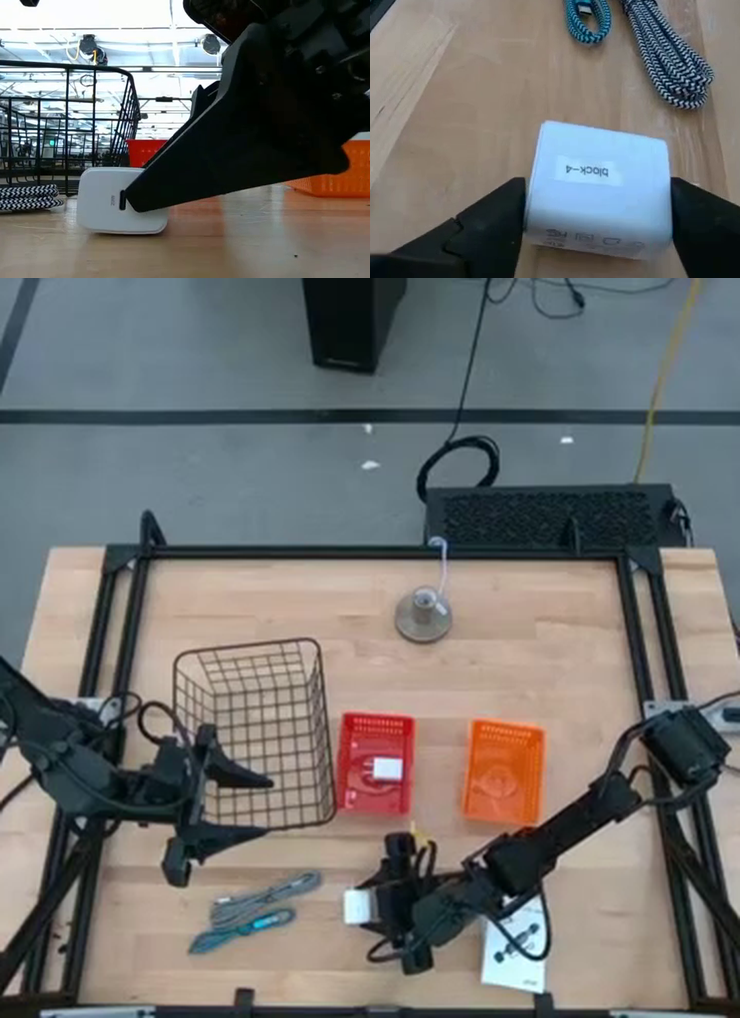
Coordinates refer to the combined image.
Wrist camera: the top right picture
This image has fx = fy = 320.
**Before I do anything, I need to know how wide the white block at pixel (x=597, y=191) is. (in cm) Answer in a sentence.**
Width-wise, the white block at pixel (x=597, y=191) comes in at 4.4 cm.

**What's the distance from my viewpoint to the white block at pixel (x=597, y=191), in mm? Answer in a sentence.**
Along the camera's viewing axis, the white block at pixel (x=597, y=191) is 98 mm out.

